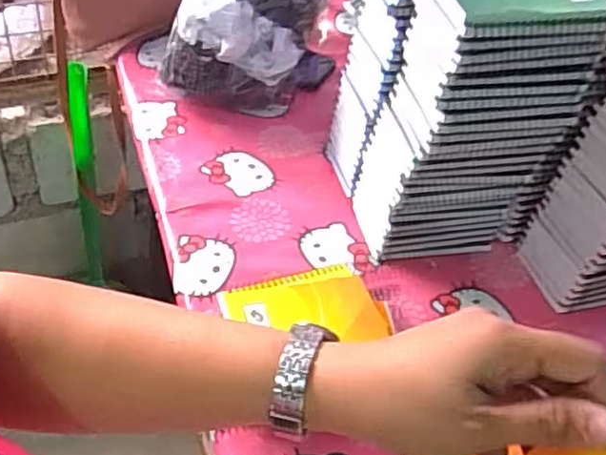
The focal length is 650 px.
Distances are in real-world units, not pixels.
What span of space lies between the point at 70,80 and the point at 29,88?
138 mm

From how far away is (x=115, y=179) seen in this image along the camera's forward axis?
1222mm

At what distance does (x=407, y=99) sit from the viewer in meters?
0.65

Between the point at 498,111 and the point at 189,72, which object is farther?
the point at 189,72

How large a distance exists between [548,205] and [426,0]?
252mm

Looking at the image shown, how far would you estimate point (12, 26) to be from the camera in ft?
3.33

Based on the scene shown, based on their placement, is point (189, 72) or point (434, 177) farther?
point (189, 72)

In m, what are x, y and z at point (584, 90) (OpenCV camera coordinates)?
(0.235, -0.118, 0.612)

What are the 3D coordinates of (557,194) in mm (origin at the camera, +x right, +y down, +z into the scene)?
(245, -33, 697)

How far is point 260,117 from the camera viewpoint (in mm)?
861

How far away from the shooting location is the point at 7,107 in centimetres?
110.9

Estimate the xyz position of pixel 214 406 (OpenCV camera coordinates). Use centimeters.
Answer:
(-4.6, 9.0, 32.3)

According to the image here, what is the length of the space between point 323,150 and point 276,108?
100mm

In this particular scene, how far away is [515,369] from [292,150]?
563 mm

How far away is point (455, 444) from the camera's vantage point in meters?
0.30

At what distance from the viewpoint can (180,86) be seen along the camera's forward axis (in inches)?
32.88

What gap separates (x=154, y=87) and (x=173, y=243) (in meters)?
0.25

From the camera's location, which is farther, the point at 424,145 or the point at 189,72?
the point at 189,72

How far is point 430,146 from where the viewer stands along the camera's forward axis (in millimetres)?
613

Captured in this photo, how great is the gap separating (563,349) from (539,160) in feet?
1.32

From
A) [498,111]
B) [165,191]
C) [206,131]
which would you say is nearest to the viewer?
[498,111]

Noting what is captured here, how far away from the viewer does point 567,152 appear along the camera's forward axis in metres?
0.67

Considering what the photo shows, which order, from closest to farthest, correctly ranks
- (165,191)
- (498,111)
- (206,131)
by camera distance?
(498,111) < (165,191) < (206,131)
